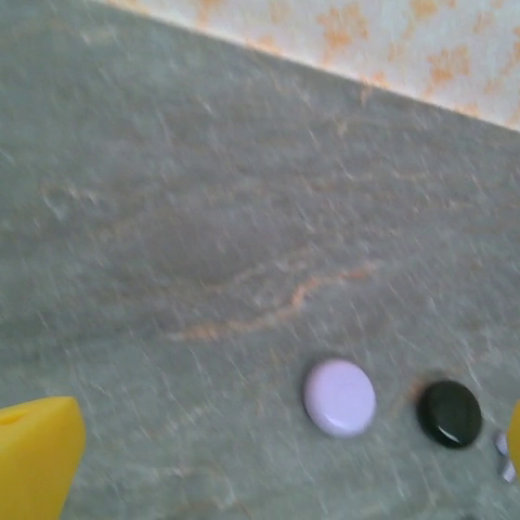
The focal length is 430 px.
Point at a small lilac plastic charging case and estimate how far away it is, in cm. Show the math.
Location: (339, 390)
Opposite edges: (340, 359), (340, 437)
Size in pixels = 437 - 359 = 78 px
Physical size ≈ 4.9 cm
Depth = focal length * physical size / size in pixels = 430 * 4.9 / 78 = 27.0 cm
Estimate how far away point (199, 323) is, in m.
0.285
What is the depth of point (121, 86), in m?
0.354
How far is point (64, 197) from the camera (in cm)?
29.1
